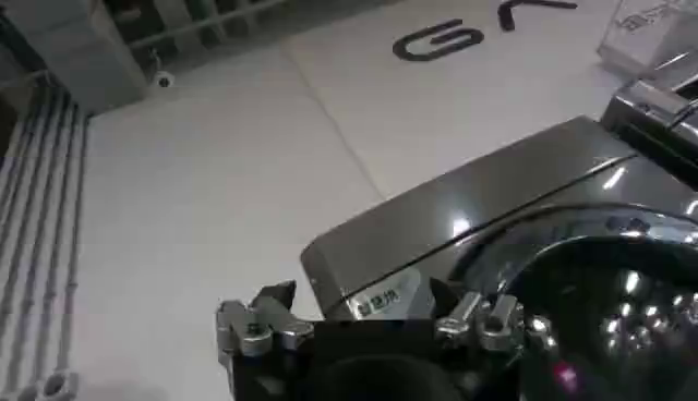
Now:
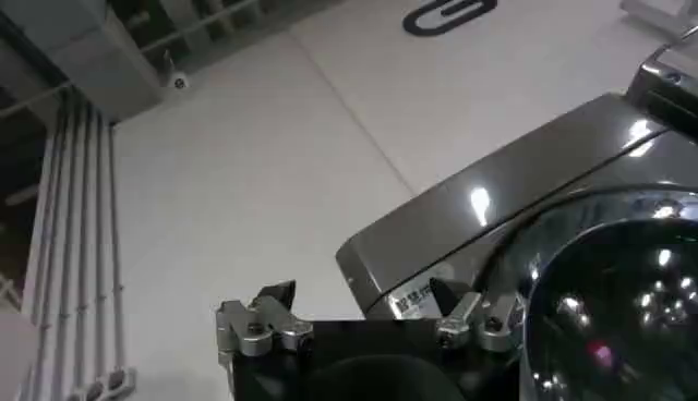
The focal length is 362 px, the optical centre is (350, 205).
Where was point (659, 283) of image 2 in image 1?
[626, 306]
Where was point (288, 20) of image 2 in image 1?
[282, 32]
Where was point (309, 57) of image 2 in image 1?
[298, 69]
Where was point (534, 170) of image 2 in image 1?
[508, 183]
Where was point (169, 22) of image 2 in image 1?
[160, 21]
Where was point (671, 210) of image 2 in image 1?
[638, 229]
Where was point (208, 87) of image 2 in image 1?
[194, 89]
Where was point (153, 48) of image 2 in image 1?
[140, 45]
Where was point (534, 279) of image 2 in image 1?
[501, 289]
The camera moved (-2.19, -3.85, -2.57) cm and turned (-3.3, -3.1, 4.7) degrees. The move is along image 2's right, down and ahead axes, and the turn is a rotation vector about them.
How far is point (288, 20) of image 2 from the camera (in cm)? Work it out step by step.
Match in image 1: (282, 32)
Lens distortion: small
With the camera's turn undone = (282, 32) rotated by (3.3, 3.1, -4.7) degrees = (285, 13)
Shift in y = 13 - 20 = -7 px, too small to triangulate
Estimated depth ≈ 294.3 cm
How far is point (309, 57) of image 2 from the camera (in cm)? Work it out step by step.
Match in image 1: (298, 69)
Lens distortion: small
With the camera's turn undone = (298, 69) rotated by (3.3, 3.1, -4.7) degrees = (305, 50)
Shift in y = 50 - 57 = -7 px, too small to triangulate
Estimated depth ≈ 257.1 cm
